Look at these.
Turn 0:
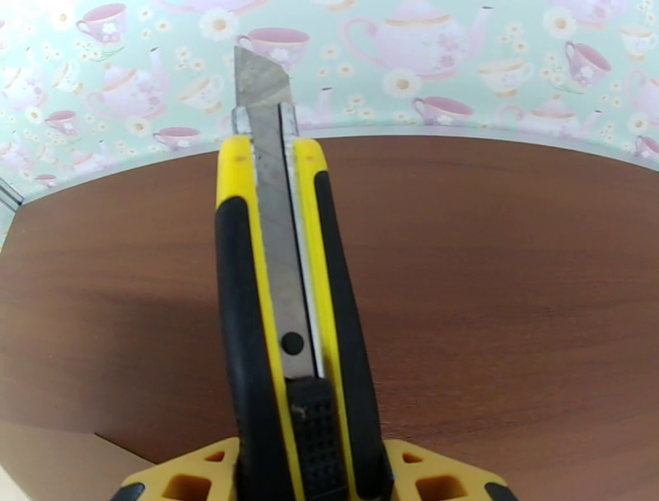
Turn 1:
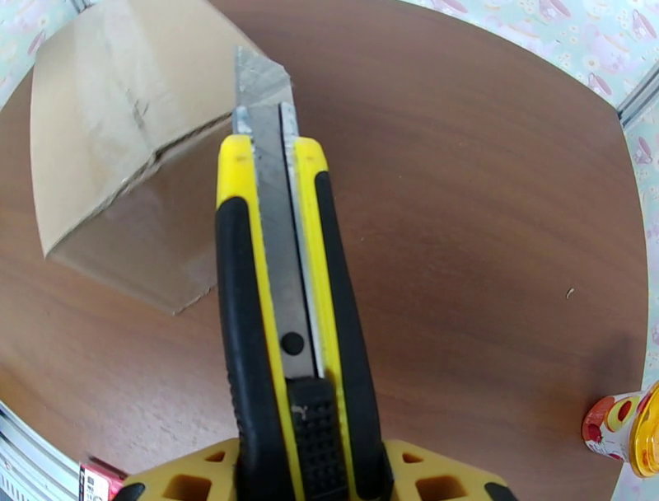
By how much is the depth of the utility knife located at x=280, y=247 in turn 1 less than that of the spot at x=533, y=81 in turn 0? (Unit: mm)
175 mm.
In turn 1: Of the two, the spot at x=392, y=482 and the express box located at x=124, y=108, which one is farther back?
The express box located at x=124, y=108.
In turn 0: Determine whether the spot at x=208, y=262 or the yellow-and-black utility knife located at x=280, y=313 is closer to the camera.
The yellow-and-black utility knife located at x=280, y=313.
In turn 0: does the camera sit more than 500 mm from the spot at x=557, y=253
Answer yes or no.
No.
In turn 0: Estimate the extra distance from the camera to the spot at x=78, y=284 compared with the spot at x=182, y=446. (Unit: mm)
93 mm.
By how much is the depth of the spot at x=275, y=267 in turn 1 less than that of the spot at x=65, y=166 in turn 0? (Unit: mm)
351 mm.
